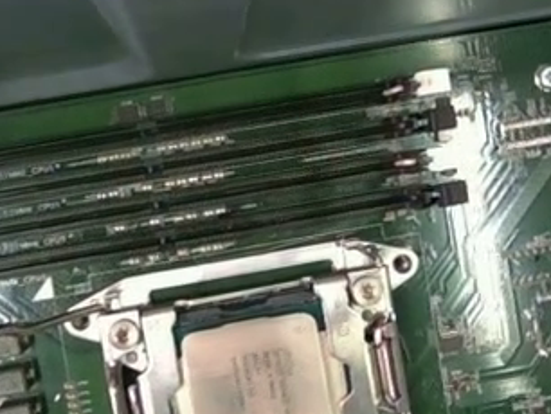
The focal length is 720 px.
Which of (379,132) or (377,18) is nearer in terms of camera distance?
(377,18)

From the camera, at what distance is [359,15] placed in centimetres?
16.4

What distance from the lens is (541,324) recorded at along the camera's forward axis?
0.216 meters

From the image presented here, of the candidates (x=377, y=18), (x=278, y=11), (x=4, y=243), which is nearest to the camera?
(x=278, y=11)

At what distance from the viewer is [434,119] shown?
0.632ft

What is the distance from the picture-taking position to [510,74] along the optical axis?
0.696ft

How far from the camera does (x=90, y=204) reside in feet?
0.657

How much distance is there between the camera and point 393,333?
0.206 metres

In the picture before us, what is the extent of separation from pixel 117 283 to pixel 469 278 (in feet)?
0.335

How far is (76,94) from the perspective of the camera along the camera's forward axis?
0.199 meters

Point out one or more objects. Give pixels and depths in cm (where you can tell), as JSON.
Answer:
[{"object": "cpu cover", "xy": [125, 380], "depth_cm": 20.2}, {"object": "thin wire lever", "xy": [27, 330]}]

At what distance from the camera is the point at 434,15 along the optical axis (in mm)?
180

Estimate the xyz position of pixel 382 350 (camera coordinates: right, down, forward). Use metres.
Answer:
(0.030, 0.040, 0.205)

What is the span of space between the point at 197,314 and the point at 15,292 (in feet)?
0.171

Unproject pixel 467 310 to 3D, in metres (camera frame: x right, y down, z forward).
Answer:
(0.056, 0.030, 0.214)

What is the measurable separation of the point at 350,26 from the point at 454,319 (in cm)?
9.3

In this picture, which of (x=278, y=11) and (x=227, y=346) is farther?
(x=227, y=346)

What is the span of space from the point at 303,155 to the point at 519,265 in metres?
0.072
